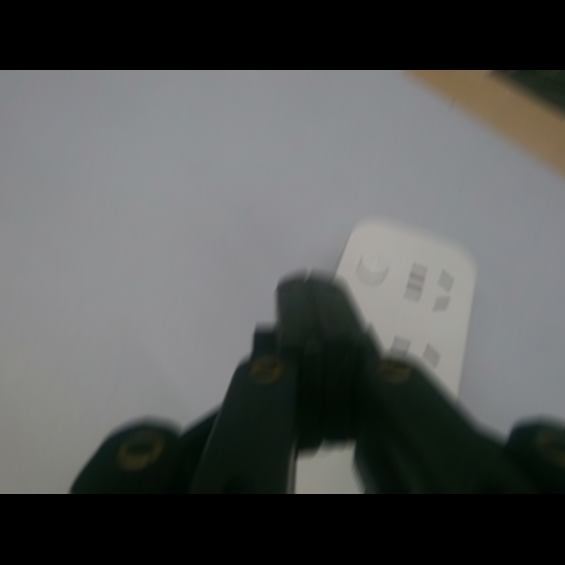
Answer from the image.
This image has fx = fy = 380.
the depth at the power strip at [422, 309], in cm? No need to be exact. 18 cm.
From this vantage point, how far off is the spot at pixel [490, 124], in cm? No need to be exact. 33 cm.
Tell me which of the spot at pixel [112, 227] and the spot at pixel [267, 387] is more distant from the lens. The spot at pixel [112, 227].
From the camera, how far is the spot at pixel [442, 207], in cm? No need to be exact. 26 cm.
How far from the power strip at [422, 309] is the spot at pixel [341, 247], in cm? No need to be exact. 7 cm.
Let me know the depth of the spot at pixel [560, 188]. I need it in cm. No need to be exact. 28 cm.
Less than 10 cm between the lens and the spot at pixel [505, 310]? No.
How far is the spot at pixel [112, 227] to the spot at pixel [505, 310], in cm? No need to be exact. 24 cm.
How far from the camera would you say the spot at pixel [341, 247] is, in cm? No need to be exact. 24 cm.
